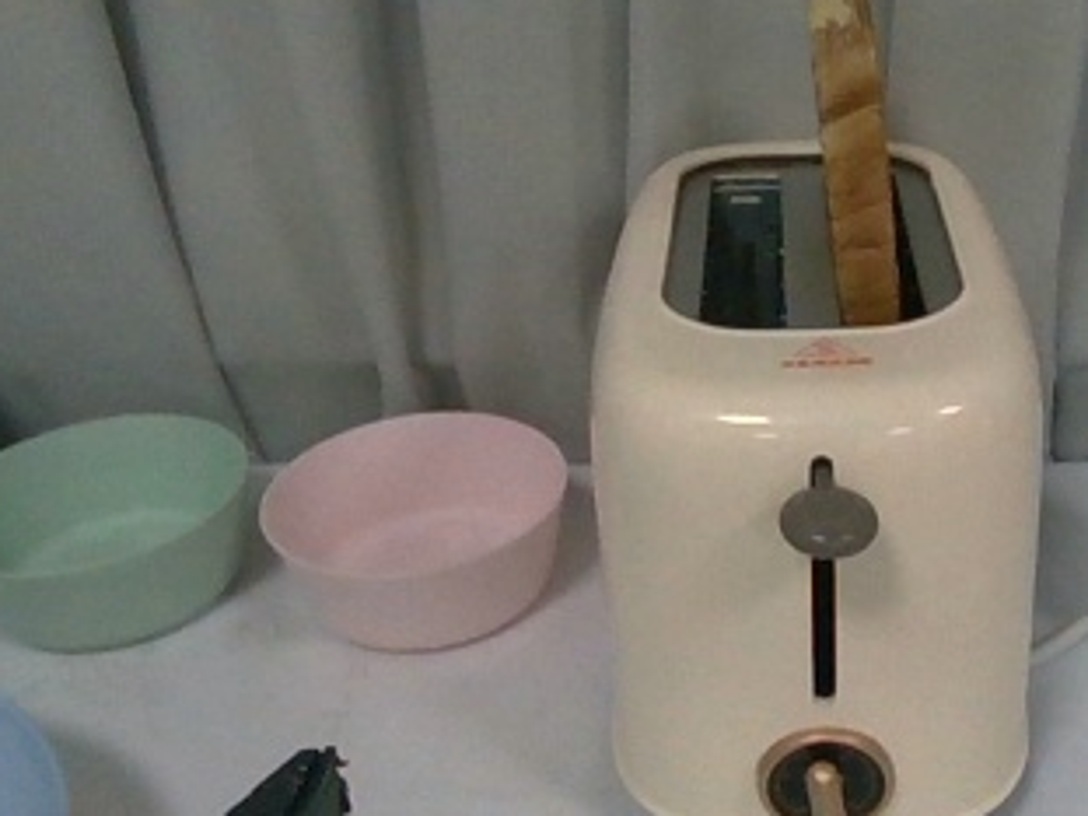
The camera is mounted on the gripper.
### Would a 200 millimetres slot accommodate the pink bowl seen at 418,523 widthwise?
A) No
B) Yes
B) Yes

### camera to the green bowl seen at 155,551 distance pls
A) 1116 millimetres
B) 513 millimetres
C) 236 millimetres
D) 2424 millimetres
B) 513 millimetres

### checking depth order, the pink bowl seen at 418,523 or the cream toaster nearer the camera?
A) the pink bowl
B) the cream toaster
B) the cream toaster

